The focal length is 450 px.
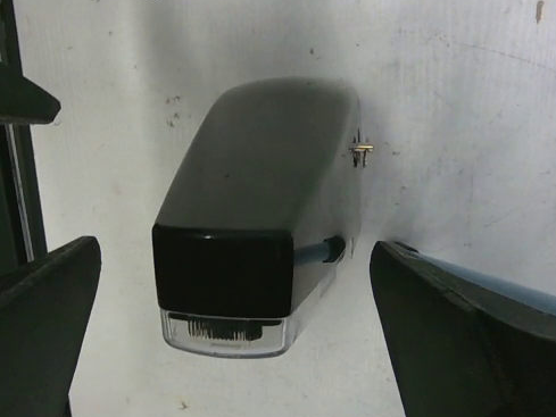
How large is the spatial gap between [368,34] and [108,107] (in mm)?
186

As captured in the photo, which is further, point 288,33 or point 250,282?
point 288,33

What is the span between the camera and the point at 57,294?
110mm

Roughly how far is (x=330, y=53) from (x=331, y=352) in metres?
0.21

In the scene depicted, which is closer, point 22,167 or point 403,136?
point 403,136

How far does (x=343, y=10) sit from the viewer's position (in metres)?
0.28

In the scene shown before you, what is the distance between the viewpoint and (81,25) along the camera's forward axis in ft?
0.99

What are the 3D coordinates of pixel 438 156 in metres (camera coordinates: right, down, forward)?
(0.102, -0.034, 0.294)

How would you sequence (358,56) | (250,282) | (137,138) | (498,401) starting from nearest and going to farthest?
(498,401) → (250,282) → (358,56) → (137,138)

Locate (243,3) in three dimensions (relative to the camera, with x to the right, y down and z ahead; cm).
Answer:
(-2.2, -13.3, 28.4)

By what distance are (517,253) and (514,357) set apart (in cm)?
25.7

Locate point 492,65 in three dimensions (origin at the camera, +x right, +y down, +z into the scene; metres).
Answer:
(0.130, -0.087, 0.276)

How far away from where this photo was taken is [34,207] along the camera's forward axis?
345 mm

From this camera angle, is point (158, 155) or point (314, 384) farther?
point (314, 384)

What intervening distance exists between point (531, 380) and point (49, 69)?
13.43 inches

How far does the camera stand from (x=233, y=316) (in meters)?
0.12

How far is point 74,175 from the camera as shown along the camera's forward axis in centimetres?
33.0

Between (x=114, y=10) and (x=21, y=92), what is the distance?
15.7cm

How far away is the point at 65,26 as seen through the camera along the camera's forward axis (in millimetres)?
302

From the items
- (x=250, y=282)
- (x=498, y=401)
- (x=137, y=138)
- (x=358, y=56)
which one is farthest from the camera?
(x=137, y=138)

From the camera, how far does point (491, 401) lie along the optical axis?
3.22 inches

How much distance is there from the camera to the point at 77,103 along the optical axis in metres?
0.32

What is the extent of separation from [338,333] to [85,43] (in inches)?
10.90
